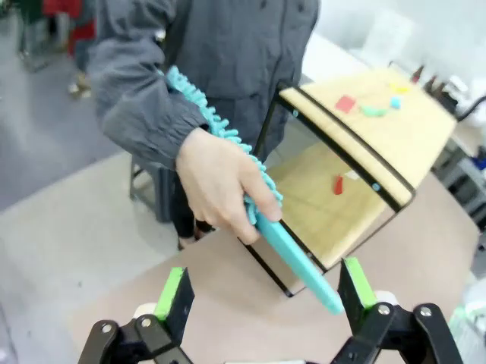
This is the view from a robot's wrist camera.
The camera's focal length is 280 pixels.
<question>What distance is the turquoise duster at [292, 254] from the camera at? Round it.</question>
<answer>26 centimeters</answer>
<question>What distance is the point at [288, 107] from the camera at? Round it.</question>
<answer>33 centimeters</answer>
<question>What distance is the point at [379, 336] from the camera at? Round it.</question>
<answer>7 centimeters</answer>
